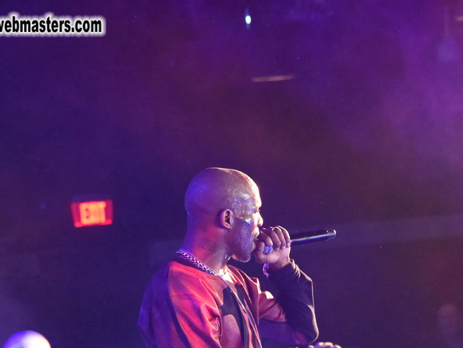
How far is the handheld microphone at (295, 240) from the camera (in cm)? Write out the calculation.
Edges: (264, 247), (336, 231)
Actual size across the line of sight ≈ 19.6 cm
Size in pixels = sqrt((336 - 264)^2 + (247 - 231)^2) = 74 px
Focal length ≈ 2200 px
Depth = focal length * actual size / size in pixels = 2200 * 19.6 / 74 = 582.7 cm
